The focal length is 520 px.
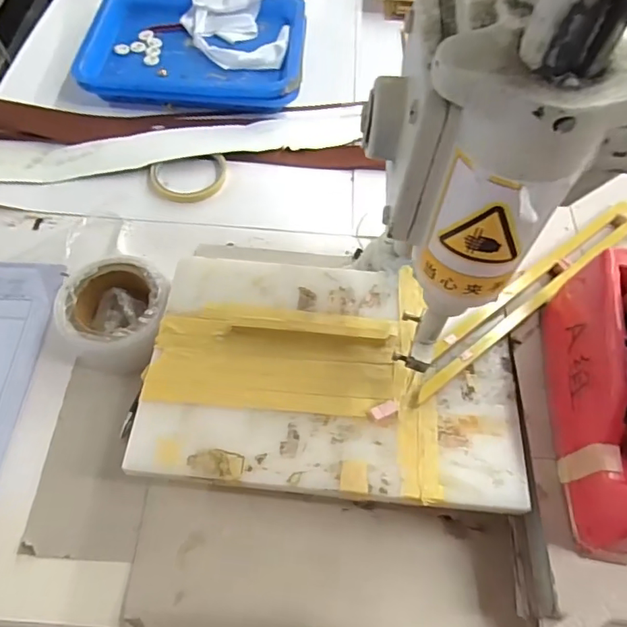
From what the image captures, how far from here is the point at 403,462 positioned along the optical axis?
15.27 inches

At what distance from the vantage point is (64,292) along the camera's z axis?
46.4 centimetres

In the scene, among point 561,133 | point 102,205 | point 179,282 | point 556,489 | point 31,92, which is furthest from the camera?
point 31,92

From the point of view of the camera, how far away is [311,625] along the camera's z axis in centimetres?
38.7

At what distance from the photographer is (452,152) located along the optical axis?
23.2 centimetres

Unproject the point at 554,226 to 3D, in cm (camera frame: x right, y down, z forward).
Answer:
(23.7, -8.6, 51.3)

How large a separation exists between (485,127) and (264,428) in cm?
27.2

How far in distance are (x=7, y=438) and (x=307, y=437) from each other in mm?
265

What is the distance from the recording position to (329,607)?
392mm

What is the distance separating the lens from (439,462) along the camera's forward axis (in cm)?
39.0

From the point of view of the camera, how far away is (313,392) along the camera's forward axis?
1.355ft

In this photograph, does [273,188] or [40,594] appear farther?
[273,188]

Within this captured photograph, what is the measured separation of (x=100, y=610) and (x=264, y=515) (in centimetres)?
13.7

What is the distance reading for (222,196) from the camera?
591 millimetres

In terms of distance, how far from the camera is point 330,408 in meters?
0.408

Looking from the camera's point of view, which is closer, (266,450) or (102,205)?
(266,450)

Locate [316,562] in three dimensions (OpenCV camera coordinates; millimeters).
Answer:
(2, 195, 406)

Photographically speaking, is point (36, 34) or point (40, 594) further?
point (36, 34)

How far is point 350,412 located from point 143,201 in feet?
1.131

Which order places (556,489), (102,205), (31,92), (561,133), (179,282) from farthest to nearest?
(31,92) → (102,205) → (179,282) → (556,489) → (561,133)

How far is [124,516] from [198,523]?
0.060 meters

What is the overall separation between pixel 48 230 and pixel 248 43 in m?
0.370

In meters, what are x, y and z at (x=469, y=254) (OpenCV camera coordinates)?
(0.078, -0.029, 0.259)
